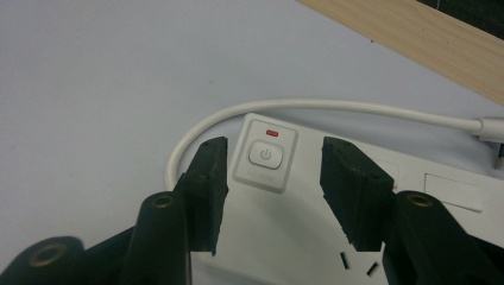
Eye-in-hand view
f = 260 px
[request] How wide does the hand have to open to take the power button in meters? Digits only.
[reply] 0.018
